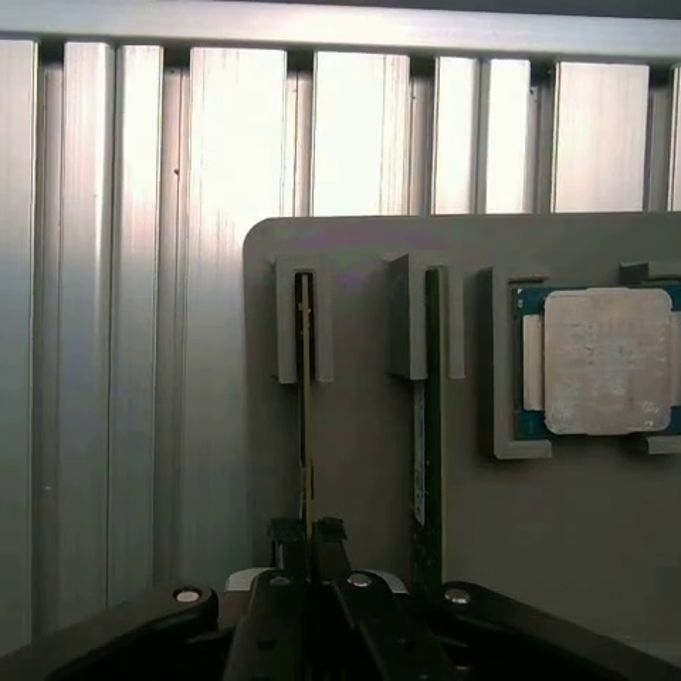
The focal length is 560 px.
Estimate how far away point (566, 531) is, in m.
0.18
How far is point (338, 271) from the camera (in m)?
0.17
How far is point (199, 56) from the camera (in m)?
0.18
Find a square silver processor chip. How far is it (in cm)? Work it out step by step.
Position in the image: (607, 362)
Opposite edges: (607, 288), (607, 434)
Size in the image = 434 - 288 = 146 px
True size ≈ 4.3 cm
Depth = focal length · true size / size in the image = 560 · 4.3 / 146 = 16.5 cm
